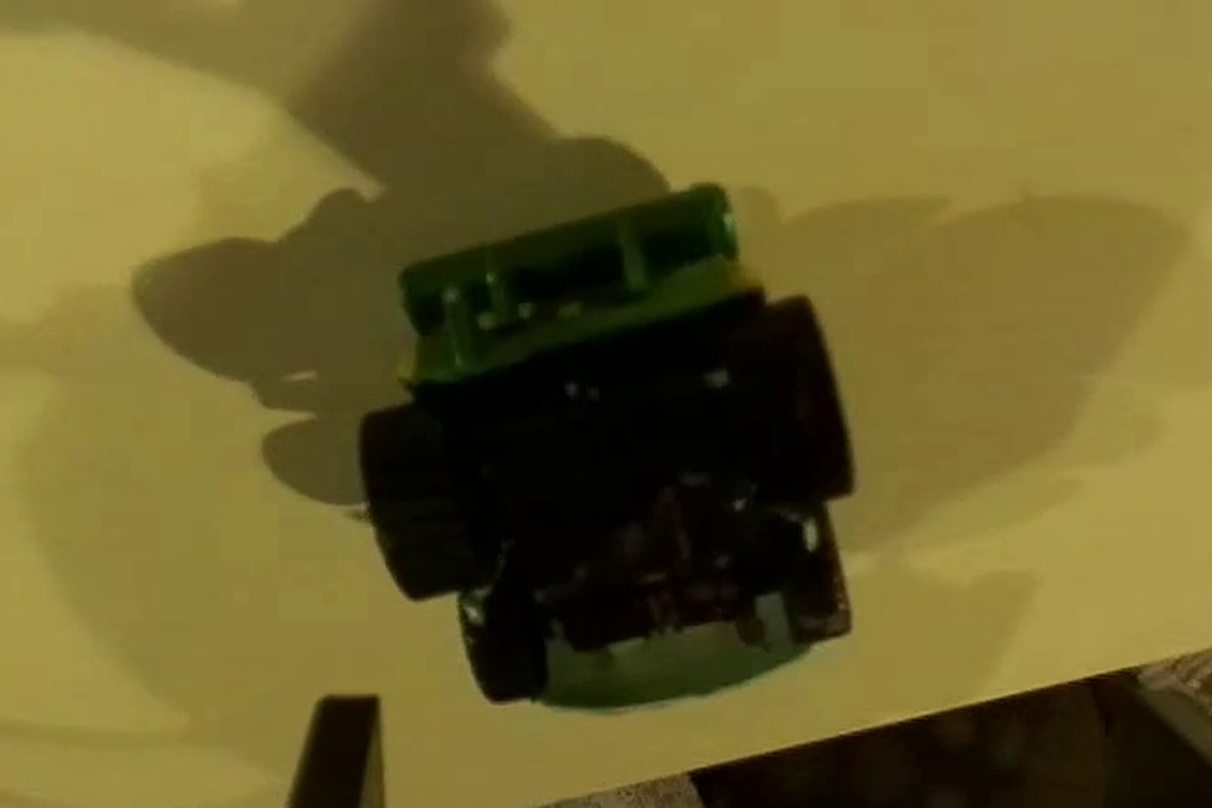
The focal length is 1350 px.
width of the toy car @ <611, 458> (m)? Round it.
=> about 0.07 metres
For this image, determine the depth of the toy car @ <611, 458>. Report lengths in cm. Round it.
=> about 18 centimetres
